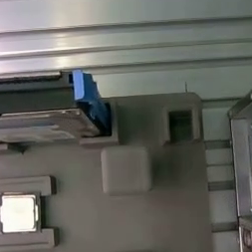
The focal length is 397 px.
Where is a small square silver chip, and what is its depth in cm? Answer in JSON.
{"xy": [21, 213], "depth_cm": 35.4}
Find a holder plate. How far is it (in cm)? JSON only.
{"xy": [89, 222], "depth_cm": 36.7}
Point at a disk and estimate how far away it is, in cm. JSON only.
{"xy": [3, 111], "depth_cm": 22.3}
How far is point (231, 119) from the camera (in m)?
0.371
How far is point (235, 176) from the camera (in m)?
0.375
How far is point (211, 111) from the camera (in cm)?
38.2
